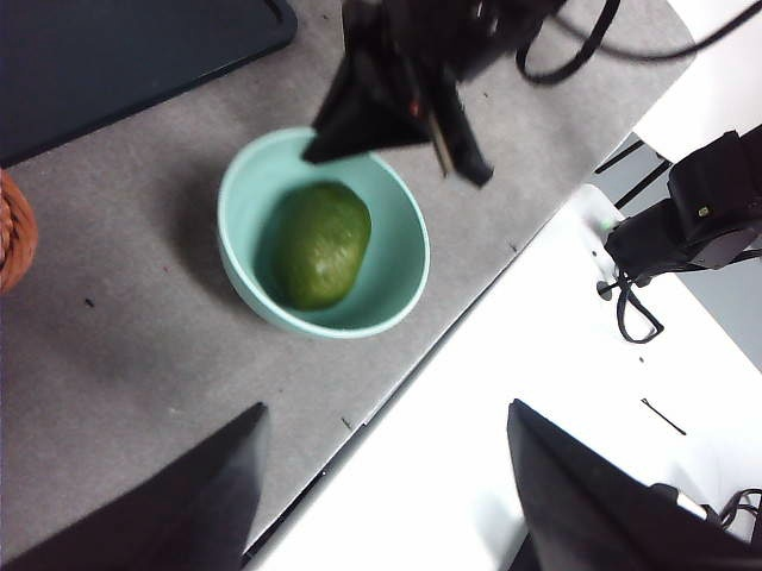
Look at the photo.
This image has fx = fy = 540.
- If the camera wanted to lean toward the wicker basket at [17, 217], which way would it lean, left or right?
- Left.
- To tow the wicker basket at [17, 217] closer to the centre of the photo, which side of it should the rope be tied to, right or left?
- Right.
